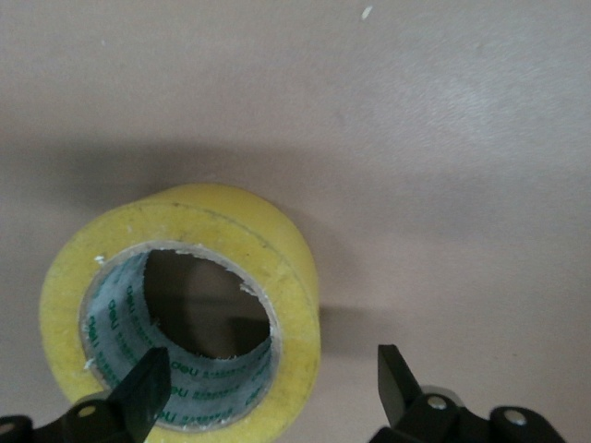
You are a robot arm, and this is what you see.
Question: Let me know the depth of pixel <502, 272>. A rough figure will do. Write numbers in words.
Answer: Sixteen centimetres

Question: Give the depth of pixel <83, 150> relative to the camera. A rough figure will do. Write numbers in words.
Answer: Sixteen centimetres

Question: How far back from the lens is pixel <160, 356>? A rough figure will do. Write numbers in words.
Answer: Fourteen centimetres

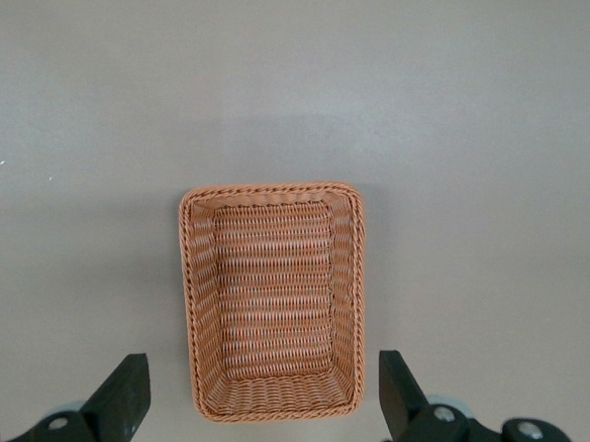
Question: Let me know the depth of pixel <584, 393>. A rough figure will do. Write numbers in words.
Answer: Sixty-three centimetres

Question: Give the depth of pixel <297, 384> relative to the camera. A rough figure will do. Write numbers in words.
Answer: Sixty centimetres

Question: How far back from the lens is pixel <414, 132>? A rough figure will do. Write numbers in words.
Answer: Fifty-six centimetres

